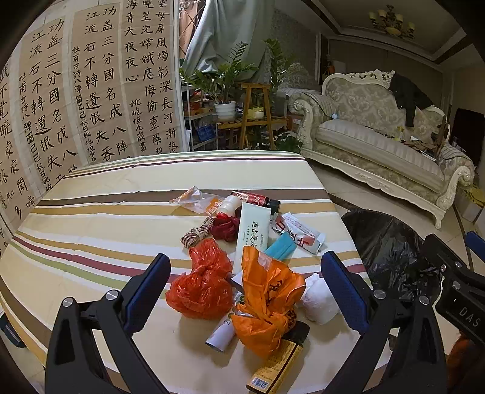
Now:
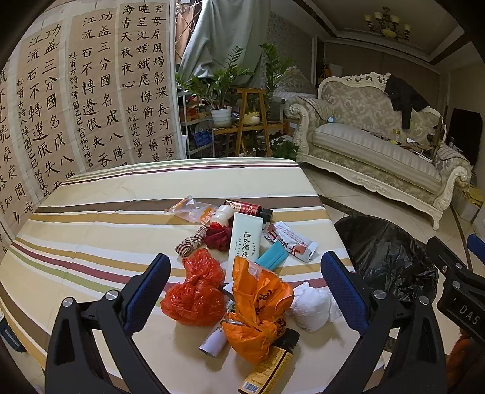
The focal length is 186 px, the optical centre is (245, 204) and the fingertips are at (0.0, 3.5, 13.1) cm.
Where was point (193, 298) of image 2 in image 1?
[200, 289]
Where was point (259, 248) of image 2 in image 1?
[267, 239]
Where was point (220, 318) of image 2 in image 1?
[227, 311]
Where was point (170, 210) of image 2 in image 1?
[175, 201]
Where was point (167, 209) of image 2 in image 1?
[172, 200]
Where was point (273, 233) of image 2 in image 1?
[281, 224]
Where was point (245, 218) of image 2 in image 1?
[253, 209]
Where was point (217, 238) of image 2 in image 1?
[224, 228]
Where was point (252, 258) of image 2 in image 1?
[260, 248]
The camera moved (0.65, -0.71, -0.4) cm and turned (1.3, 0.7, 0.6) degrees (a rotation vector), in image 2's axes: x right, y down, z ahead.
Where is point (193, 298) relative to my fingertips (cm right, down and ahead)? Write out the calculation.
In image 1: (200, 289)
Lens distortion: too large to triangulate
Depth by eye: about 13.3 cm
Right of the camera: about -4.2 cm
Down from the camera: about 7.7 cm
Offset = (right, down, depth) - fingertips = (-4.2, 7.7, 13.3) - (0.0, 3.5, 13.1) = (-4.2, 4.2, 0.2) cm
Between the fingers? no
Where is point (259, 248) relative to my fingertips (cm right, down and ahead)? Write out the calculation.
In image 1: (267, 239)
Lens distortion: small
Without the rotation = (267, 239) rotated by (-1.3, -0.7, -0.6) degrees = (265, 243)
Shift in x = 265 - 259 = 6 px, too small to triangulate
Depth by eye: about 20.5 cm
Right of the camera: about 1.6 cm
Down from the camera: about 5.1 cm
Offset = (right, down, depth) - fingertips = (1.6, 5.1, 20.5) - (0.0, 3.5, 13.1) = (1.6, 1.6, 7.4) cm
Between the fingers? no
